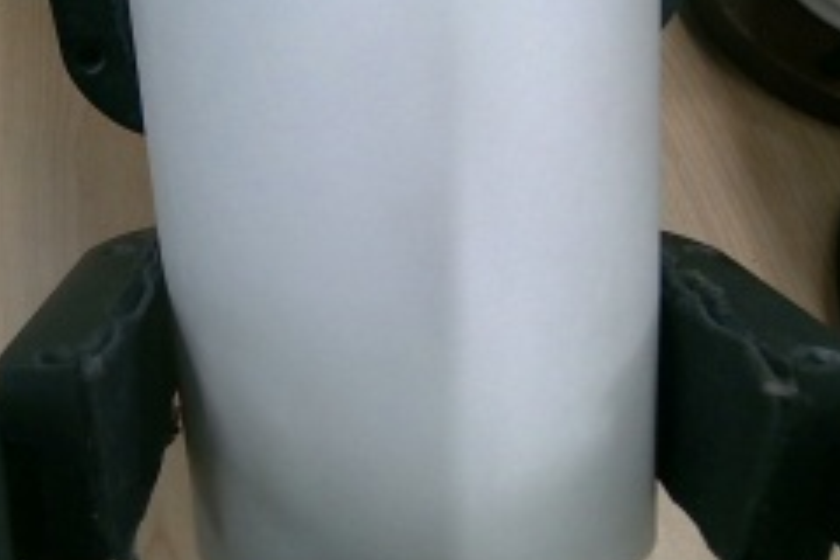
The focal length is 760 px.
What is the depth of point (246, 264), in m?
0.074
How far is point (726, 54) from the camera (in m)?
0.200
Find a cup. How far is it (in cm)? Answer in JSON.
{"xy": [407, 204], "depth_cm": 6.9}
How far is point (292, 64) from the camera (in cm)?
6.8
